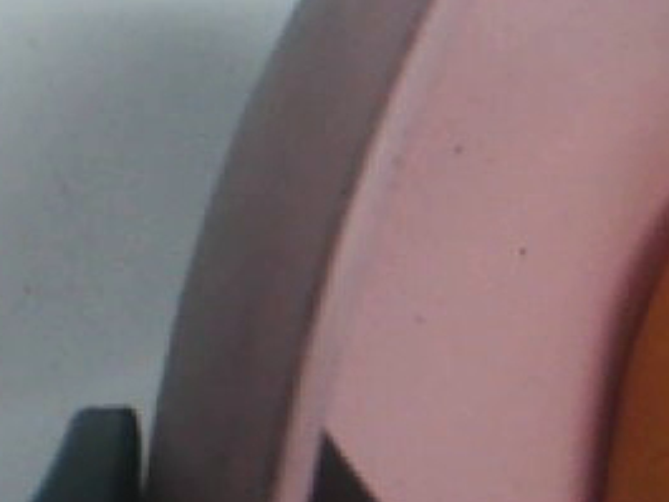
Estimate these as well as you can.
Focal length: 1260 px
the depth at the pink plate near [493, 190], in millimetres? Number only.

151

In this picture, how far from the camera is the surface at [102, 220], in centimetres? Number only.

29.1

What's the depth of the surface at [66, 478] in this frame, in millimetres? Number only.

97

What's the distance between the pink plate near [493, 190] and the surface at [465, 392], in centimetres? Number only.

2.4

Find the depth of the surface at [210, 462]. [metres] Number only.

0.091

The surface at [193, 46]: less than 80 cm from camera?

Yes

